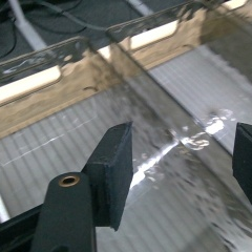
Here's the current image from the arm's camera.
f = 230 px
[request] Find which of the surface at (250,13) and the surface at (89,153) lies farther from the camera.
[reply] The surface at (250,13)
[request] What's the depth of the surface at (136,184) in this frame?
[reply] 23.9cm
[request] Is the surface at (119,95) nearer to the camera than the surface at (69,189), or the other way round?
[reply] The surface at (69,189)
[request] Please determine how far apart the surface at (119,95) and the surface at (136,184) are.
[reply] 9.5cm
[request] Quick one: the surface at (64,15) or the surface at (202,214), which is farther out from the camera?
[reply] The surface at (64,15)
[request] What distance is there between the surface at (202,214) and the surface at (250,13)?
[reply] 39.5cm
